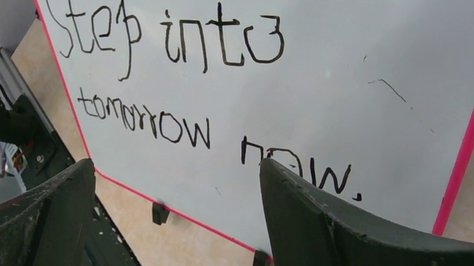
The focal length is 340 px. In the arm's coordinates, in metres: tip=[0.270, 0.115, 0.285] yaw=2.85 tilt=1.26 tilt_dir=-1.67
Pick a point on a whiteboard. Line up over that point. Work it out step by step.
Whiteboard: pixel (305, 50)
Going straight down, the gripper lands at: (310, 210)
Gap right in the image ≈ 0.046 m
Gap up in the image ≈ 0.086 m
Image right, in the arm's axes = (cos(yaw), sin(yaw)) = (cos(2.85), sin(2.85)) = (-0.958, 0.287)
Image up, in the arm's axes = (-sin(yaw), cos(yaw)) = (-0.287, -0.958)
Move = gap right · image right + gap up · image up = 0.046 · (-0.958, 0.287) + 0.086 · (-0.287, -0.958) = (-0.069, -0.069) m
New position = tip + move = (0.270, 0.115) + (-0.069, -0.069) = (0.201, 0.046) m
Length of the move = √((-0.069)² + (-0.069)²) = 0.098 m
Already lined up (within 0.02 m)? 0.098 ≥ 0.02, so no
